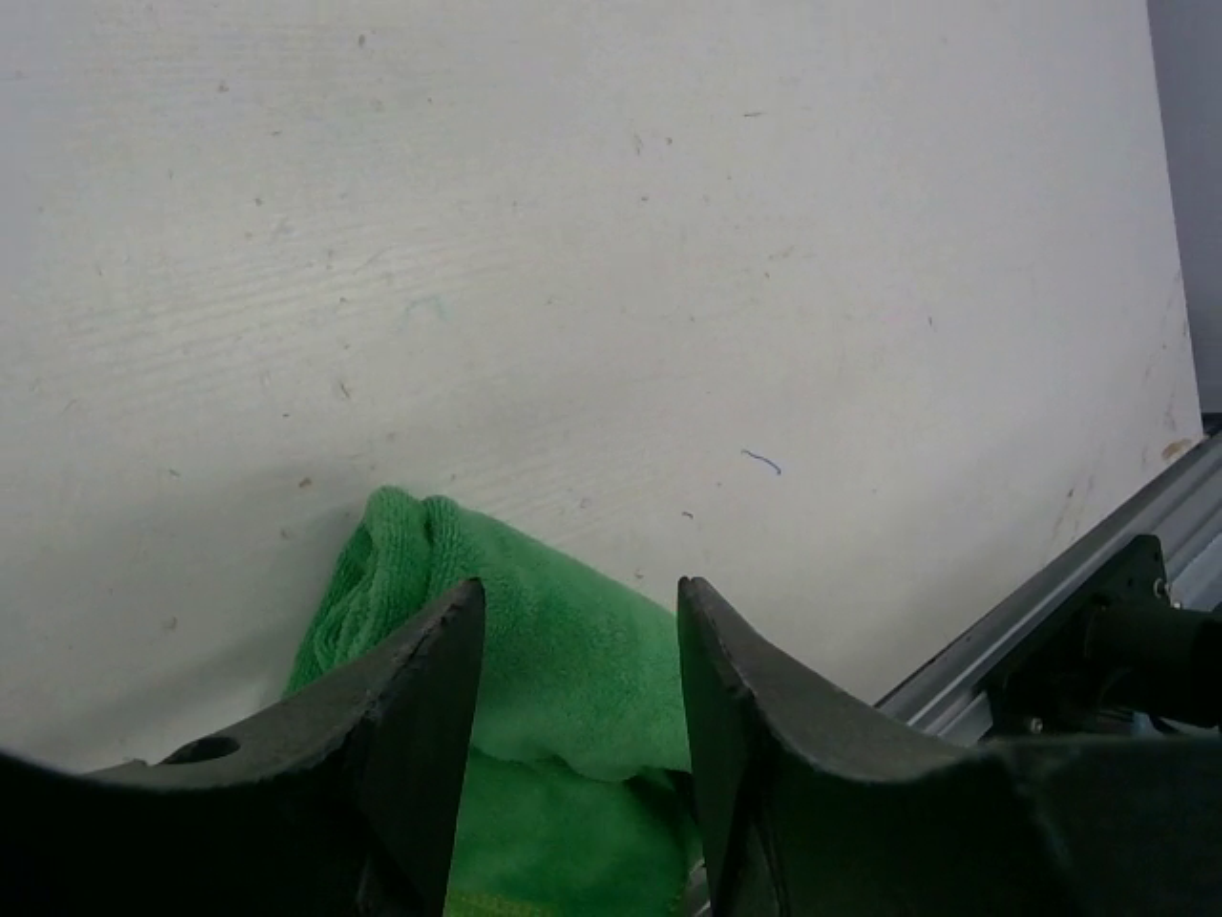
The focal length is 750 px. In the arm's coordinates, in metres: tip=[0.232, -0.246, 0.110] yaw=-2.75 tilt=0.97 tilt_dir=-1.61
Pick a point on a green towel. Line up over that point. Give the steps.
Green towel: at (575, 826)
Going straight down, the gripper lands at: (477, 557)
Gap right in the picture ≈ 0.044 m
Gap up in the picture ≈ -0.094 m
Picture right, in the arm's axes = (cos(yaw), sin(yaw)) = (cos(-2.75), sin(-2.75)) = (-0.924, -0.382)
Picture up, in the arm's axes = (-sin(yaw), cos(yaw)) = (0.382, -0.924)
Move = gap right * picture right + gap up * picture up = 0.044 * (-0.924, -0.382) + (-0.094) * (0.382, -0.924) = (-0.077, 0.070) m
Target = tip + move = (0.232, -0.246) + (-0.077, 0.070) = (0.155, -0.176) m
Distance to move = sqrt((-0.077)^2 + 0.070^2) = 0.104 m
Lined up to begin with (within 0.02 m)? 0.104 >= 0.02, so no
